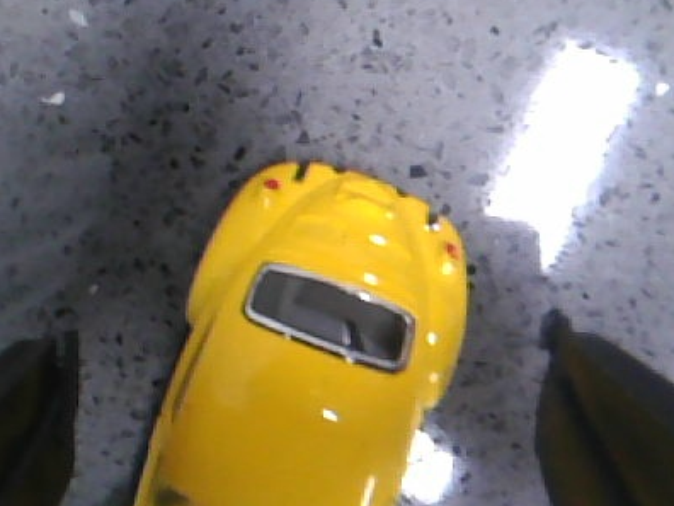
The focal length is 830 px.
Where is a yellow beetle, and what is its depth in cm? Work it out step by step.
Location: (327, 305)
Edges: (169, 390), (403, 473)
Span in the image = √((403 - 169)² + (473 - 390)²) = 248 px
Physical span ≈ 3.9 cm
Depth = focal length · physical span / span in the image = 830 · 3.9 / 248 = 13.1 cm
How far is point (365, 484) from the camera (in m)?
0.12
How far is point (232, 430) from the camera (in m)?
0.12
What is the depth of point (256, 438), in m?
0.12
